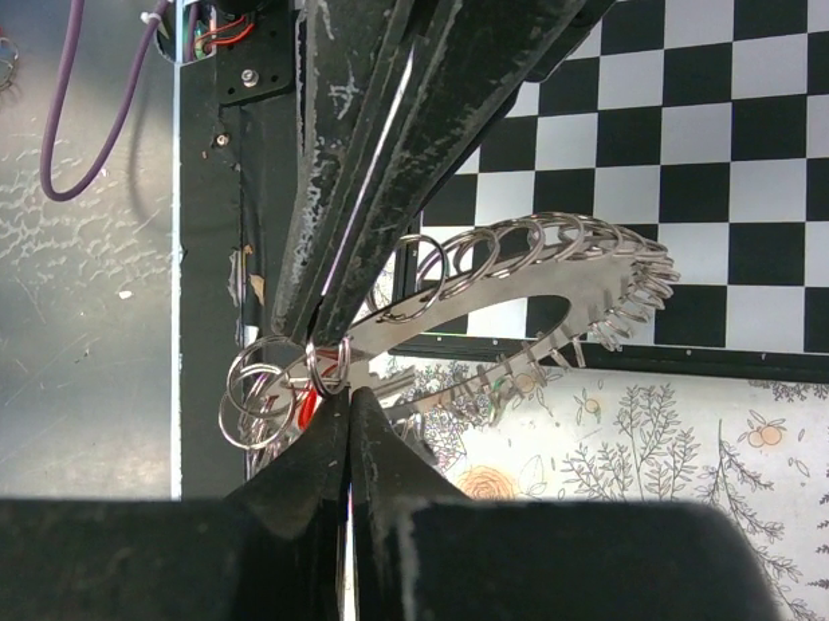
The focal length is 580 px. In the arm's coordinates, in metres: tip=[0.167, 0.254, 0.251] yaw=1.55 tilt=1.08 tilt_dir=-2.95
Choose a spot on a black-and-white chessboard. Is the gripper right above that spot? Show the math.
Black-and-white chessboard: at (718, 128)
Spot straight below the gripper: (492, 415)
Gap right in the picture: about 0.139 m
Gap up in the picture: about 0.161 m
Picture right, in the arm's axes = (cos(yaw), sin(yaw)) = (cos(1.55), sin(1.55)) = (0.021, 1.000)
Picture up, in the arm's axes = (-sin(yaw), cos(yaw)) = (-1.000, 0.021)
Move = gap right * picture right + gap up * picture up = 0.139 * (0.021, 1.000) + 0.161 * (-1.000, 0.021) = (-0.158, 0.142) m
New position = tip + move = (0.167, 0.254) + (-0.158, 0.142) = (0.009, 0.396) m
Length of the move = sqrt((-0.158)^2 + 0.142^2) = 0.212 m
Lined up (within 0.02 m)? 0.212 >= 0.02, so no
